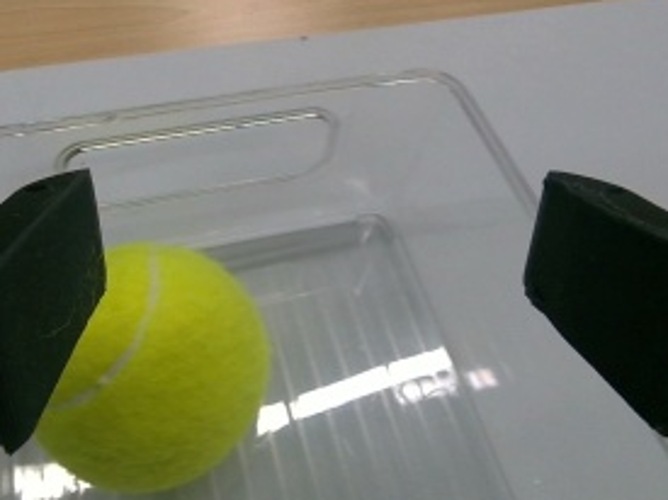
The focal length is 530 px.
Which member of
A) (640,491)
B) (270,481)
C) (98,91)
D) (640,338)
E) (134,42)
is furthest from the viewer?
(134,42)

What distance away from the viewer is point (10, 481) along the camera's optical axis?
6.02 inches

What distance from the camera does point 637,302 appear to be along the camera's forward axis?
8.0 centimetres

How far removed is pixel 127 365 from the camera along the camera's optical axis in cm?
11.5

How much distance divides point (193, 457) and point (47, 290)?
0.214 feet

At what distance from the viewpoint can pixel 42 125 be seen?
0.136 meters

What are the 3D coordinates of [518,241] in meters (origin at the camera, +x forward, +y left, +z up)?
(0.234, -0.078, 0.004)

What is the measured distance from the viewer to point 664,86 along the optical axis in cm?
30.6

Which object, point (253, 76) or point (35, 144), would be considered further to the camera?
point (253, 76)

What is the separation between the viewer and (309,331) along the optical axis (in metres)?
0.196

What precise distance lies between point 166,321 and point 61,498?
0.261ft

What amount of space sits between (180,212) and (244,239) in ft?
0.095

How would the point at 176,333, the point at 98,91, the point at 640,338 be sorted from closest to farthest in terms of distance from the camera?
the point at 640,338 → the point at 176,333 → the point at 98,91

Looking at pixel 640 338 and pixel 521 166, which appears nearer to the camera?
pixel 640 338

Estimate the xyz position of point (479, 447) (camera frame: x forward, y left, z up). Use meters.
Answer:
(0.184, -0.049, -0.067)

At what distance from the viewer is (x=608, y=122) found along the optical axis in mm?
283

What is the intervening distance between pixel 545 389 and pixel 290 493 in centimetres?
10.0

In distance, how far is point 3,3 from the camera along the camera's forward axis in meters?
0.301

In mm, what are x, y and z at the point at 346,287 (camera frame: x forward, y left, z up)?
(208, -4, -15)

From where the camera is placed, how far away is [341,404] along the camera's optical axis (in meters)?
0.183

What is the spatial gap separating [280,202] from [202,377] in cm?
11.5

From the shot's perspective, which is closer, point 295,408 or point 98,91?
point 295,408

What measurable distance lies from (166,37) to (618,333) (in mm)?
295
